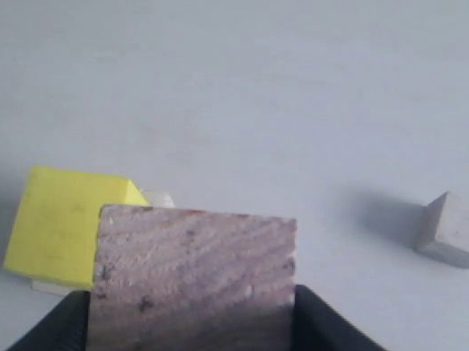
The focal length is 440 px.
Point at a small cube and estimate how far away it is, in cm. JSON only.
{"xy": [444, 240], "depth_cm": 31.1}
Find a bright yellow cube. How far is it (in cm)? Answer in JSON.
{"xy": [52, 246], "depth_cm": 23.7}
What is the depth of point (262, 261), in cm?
10.2
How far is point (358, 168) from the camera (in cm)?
37.2
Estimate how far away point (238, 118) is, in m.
0.398
